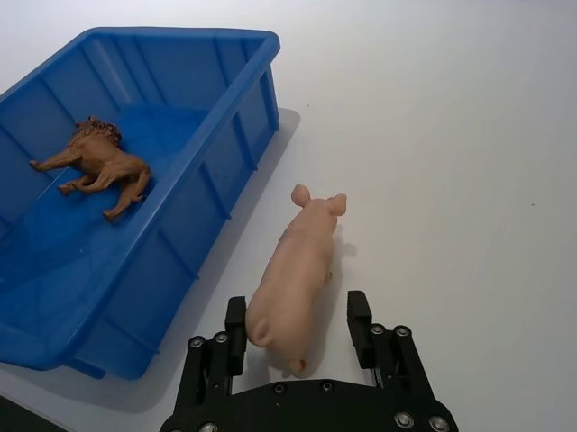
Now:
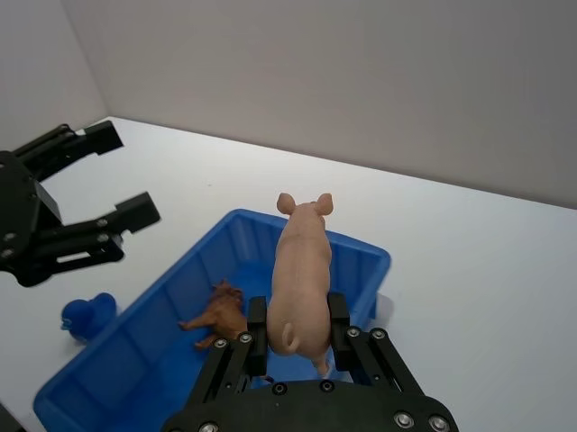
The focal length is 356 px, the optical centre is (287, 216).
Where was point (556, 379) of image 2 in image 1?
[472, 149]
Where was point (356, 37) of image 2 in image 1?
out of view
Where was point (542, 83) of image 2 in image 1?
out of view
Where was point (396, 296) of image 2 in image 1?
[302, 107]
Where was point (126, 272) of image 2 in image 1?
out of view
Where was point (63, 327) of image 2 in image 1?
out of view
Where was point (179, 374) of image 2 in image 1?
[47, 225]
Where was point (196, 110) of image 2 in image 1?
out of view
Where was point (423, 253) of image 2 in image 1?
[333, 64]
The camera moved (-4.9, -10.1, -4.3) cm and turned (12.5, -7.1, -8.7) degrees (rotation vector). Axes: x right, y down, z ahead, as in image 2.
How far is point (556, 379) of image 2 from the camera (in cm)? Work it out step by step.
Match in image 1: (472, 149)
Lens distortion: small
Without the rotation = (472, 149) rotated by (-12.5, 7.1, 8.7) degrees = (533, 259)
Disparity in y = 259 - 379 = -120 px
Pixels from centre = 259 - 216 = 43 px
Depth = (focal length * move down - pixels from centre * move ahead) / disparity = (356 * (-10.1) - 43 * (-4.3)) / (-120) = (-3595.6 - (-184.9)) / (-120) = -3410.7 / (-120) = 28.4 cm
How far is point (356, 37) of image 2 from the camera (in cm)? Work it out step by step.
Match in image 1: out of view, so can't triangulate
Depth: about 44.8 cm
